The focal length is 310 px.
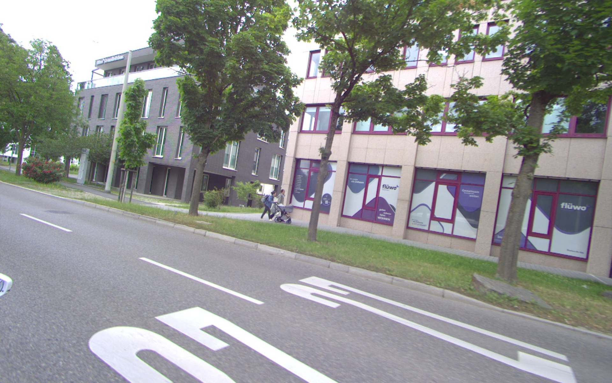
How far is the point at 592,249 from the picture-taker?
38.6 feet

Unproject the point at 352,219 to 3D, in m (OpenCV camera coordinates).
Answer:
(2.50, 1.02, 17.58)

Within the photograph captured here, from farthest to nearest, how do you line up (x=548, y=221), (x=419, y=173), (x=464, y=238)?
(x=419, y=173) > (x=464, y=238) > (x=548, y=221)

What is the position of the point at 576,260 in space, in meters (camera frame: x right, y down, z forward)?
(10.41, 2.24, 12.16)

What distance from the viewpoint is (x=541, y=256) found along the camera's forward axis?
42.0ft

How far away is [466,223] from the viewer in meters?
14.4

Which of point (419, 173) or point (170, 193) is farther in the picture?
point (170, 193)

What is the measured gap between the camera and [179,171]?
28.8 metres

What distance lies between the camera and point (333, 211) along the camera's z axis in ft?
58.5

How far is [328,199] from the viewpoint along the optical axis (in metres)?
18.5

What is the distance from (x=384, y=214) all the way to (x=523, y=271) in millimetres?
7777

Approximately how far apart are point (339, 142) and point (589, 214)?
11.4 metres

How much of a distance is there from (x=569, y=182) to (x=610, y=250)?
9.01ft

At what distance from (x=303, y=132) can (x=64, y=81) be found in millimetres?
17365

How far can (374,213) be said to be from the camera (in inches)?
665

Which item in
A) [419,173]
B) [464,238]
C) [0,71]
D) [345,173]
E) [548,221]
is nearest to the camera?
[548,221]

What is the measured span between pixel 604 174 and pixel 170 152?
91.3 feet

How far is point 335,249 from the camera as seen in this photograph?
29.0 ft

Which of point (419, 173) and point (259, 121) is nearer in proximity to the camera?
point (259, 121)

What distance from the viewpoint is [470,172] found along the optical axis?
47.2 feet

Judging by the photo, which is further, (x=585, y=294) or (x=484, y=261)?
(x=484, y=261)

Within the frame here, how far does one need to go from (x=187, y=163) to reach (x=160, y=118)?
6370 mm

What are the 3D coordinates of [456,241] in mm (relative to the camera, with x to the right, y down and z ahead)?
(6932, 1828, 14571)
